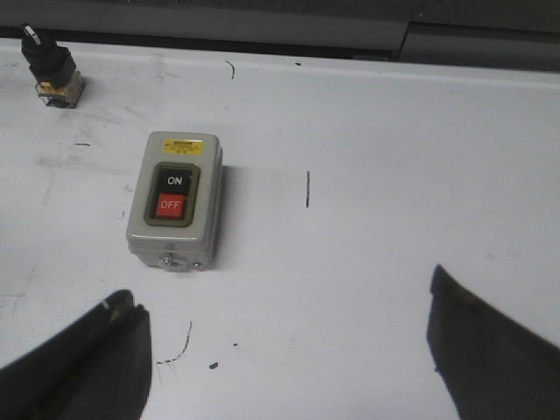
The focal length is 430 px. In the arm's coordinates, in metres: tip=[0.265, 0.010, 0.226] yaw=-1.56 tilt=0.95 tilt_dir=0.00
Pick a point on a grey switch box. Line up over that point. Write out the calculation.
Grey switch box: at (171, 227)
Where the gripper would land: below the picture
Gap right in the picture: about -0.077 m
Gap up in the picture: about 0.113 m
Picture right, in the arm's axes = (cos(yaw), sin(yaw)) = (cos(-1.56), sin(-1.56)) = (0.011, -1.000)
Picture up, in the arm's axes = (-sin(yaw), cos(yaw)) = (1.000, 0.011)
Move = gap right * picture right + gap up * picture up = -0.077 * (0.011, -1.000) + 0.113 * (1.000, 0.011) = (0.112, 0.078) m
Target = tip + move = (0.265, 0.010) + (0.112, 0.078) = (0.377, 0.088) m
Distance to move = sqrt(0.112^2 + 0.078^2) = 0.136 m
Already lined up (within 0.02 m)? 0.136 >= 0.02, so no
